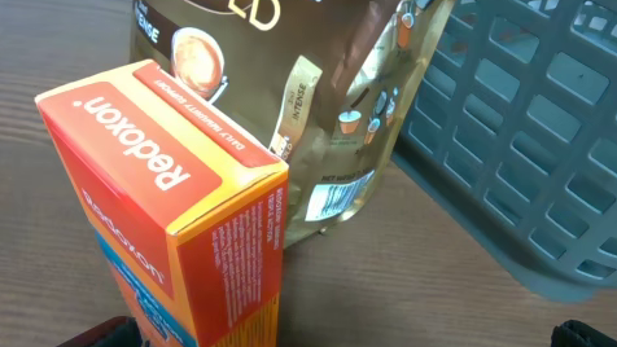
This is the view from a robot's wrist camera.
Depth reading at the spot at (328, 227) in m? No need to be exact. Measured from the camera, the spot at (328, 227) is 0.28 m away.
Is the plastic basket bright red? No, it's blue-grey
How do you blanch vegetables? Boil briefly, then chill in ice water
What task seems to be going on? Possibly putting groceries in a basket
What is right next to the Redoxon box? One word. Pouch
